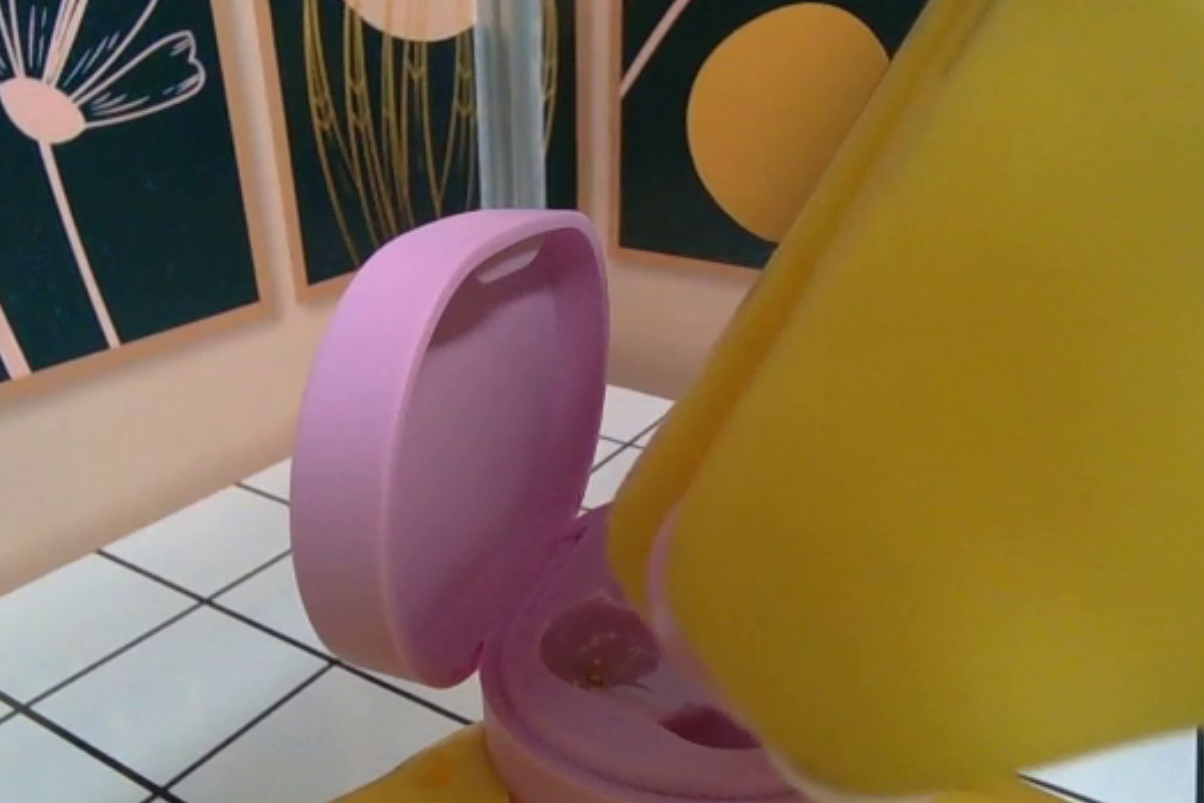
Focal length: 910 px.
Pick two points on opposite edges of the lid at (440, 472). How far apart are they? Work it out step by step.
Actual size ≈ 4.0 cm
Endpoints: (407, 673), (484, 212)
Size in pixels = √((484 − 407)² + (673 − 212)²) = 467 px
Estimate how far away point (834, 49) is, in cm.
67.7
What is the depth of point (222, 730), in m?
0.422
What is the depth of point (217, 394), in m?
0.615
